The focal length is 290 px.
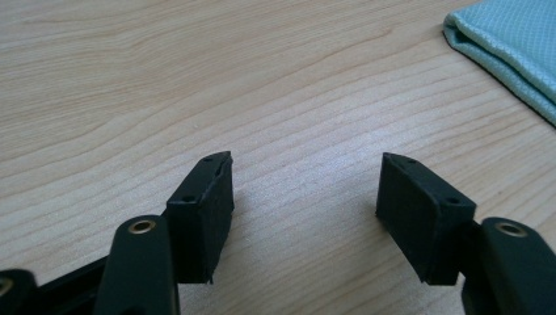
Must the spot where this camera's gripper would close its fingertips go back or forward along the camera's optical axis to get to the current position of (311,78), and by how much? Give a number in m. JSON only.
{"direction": "forward", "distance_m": 0.029}

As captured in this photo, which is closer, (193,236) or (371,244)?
(193,236)

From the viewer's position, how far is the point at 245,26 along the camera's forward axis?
0.537 ft

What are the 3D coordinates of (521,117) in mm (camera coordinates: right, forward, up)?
(112, 130, 19)

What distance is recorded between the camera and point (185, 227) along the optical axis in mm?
65

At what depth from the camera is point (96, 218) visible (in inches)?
4.15

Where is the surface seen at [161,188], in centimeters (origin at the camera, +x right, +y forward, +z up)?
(-4.6, 11.2, -1.2)

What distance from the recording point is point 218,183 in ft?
0.25

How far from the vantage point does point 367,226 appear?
104mm

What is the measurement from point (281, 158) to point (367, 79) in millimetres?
63

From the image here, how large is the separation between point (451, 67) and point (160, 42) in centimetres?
15.7

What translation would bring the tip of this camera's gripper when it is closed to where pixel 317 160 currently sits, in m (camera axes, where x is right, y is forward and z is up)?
(0.007, 0.005, 0.006)

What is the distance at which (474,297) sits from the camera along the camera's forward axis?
61 millimetres

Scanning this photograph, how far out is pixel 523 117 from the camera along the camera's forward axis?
13.0 centimetres

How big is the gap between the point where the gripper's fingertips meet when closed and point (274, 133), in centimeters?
2.4

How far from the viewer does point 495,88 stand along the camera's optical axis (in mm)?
139

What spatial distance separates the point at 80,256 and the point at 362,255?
3.87 inches

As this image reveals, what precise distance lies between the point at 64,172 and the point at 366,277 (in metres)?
0.12

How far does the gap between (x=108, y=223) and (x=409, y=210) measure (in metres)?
0.10

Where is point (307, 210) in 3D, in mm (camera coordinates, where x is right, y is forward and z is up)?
(11, 107, -20)

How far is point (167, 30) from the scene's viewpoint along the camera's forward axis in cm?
16.2

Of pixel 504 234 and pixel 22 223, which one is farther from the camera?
pixel 22 223

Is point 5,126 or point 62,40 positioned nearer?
point 5,126

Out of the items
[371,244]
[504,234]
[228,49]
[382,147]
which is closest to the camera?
[504,234]

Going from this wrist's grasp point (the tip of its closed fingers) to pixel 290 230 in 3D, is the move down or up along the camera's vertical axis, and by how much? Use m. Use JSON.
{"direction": "down", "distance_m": 0.019}

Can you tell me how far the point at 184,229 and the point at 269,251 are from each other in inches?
1.66

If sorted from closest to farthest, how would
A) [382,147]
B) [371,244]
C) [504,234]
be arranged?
[504,234] → [371,244] → [382,147]
